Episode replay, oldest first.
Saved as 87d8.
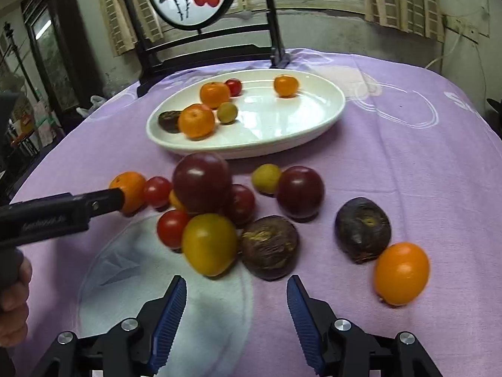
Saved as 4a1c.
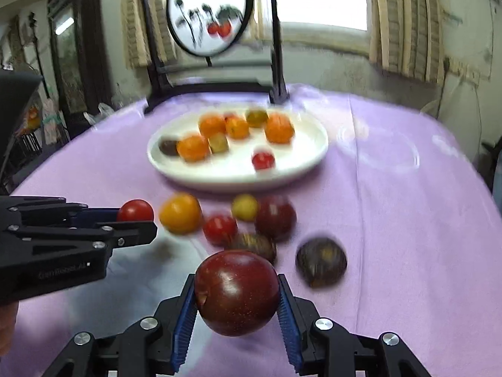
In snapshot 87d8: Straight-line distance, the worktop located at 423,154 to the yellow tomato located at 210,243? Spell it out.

Twenty-four centimetres.

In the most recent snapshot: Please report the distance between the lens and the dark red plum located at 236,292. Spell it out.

Nine centimetres.

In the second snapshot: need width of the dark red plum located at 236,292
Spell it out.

Four centimetres.

